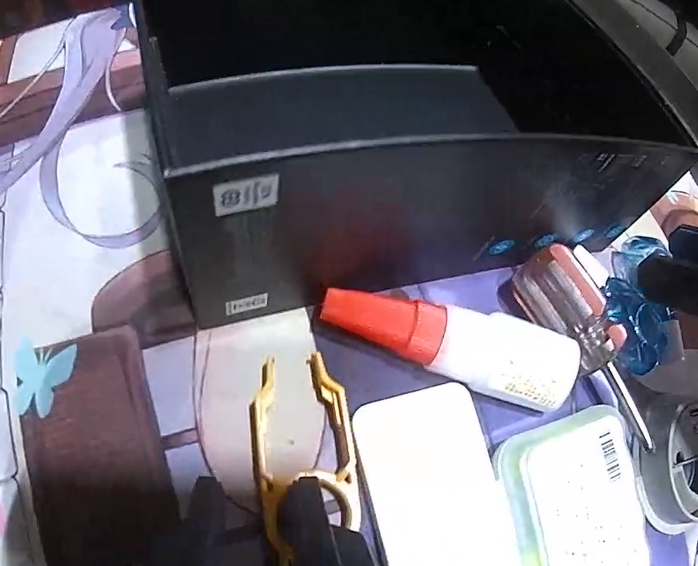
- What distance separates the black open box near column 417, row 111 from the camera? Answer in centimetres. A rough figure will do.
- approximately 20 centimetres
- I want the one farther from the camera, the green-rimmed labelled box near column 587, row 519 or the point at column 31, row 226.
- the point at column 31, row 226
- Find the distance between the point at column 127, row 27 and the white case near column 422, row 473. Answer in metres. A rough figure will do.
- approximately 0.25 metres
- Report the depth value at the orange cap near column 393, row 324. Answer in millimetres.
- approximately 139 millimetres
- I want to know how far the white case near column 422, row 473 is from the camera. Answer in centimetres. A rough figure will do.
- approximately 13 centimetres
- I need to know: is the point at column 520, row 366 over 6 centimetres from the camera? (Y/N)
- Y
